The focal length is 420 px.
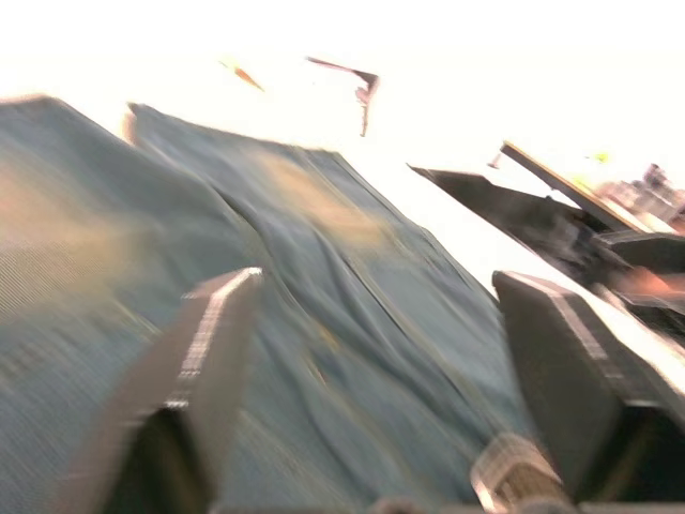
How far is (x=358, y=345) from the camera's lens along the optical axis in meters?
0.268

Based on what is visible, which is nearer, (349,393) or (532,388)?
(532,388)

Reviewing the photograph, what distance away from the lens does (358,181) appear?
1.674 ft

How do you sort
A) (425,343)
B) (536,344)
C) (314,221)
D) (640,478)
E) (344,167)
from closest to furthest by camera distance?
1. (640,478)
2. (536,344)
3. (425,343)
4. (314,221)
5. (344,167)

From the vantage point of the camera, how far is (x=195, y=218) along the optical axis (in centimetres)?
27.5

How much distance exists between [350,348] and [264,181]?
197mm

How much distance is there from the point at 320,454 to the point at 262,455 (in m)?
0.028

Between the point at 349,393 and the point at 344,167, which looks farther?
the point at 344,167

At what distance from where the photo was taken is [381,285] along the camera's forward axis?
1.116 feet

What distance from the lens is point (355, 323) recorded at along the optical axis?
0.936 ft

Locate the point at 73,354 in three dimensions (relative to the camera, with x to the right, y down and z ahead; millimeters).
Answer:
(-115, 43, 178)

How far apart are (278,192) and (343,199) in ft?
0.263

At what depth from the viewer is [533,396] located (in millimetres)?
84

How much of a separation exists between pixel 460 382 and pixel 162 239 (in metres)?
0.214

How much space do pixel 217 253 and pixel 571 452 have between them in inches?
9.03

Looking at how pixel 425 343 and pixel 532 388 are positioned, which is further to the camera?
pixel 425 343

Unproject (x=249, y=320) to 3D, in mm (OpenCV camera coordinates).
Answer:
(-21, 15, 96)

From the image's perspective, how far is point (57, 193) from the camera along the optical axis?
0.813 ft

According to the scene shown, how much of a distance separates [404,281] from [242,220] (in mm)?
146

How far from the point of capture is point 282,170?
0.436 meters

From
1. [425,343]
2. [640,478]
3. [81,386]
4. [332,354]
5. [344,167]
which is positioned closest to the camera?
[640,478]

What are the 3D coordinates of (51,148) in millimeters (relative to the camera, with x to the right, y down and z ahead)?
(-194, -72, 278)

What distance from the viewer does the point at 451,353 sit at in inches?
12.16
